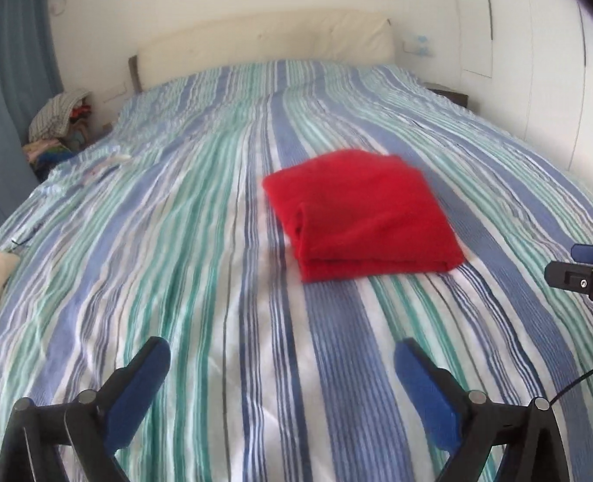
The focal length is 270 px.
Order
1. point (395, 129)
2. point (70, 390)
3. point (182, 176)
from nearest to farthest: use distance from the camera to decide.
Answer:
1. point (70, 390)
2. point (182, 176)
3. point (395, 129)

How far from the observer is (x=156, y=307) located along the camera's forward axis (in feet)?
0.762

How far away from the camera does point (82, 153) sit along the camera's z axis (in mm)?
900

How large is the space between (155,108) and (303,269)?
1.412 meters

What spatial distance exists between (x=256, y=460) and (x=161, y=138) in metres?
0.914

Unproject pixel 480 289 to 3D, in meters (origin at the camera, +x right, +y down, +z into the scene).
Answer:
(0.181, 0.043, 0.217)

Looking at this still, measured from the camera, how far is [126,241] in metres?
0.324

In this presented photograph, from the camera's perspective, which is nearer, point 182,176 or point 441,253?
point 441,253

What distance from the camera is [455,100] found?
4.352 feet

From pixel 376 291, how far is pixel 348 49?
1.626 m

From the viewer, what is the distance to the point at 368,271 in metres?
0.250

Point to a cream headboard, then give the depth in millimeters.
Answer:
(266, 39), 1239 millimeters

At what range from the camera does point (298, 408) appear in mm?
157

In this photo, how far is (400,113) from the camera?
726 mm

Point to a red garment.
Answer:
[360,215]

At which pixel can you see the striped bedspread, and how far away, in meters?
[205,235], 0.316 meters

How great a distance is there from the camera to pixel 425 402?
2.88 inches

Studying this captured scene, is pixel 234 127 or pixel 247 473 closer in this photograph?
pixel 247 473

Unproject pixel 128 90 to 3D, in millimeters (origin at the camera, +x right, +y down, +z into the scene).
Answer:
(-1177, -1118, 1438)

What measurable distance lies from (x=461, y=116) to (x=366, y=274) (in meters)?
0.807
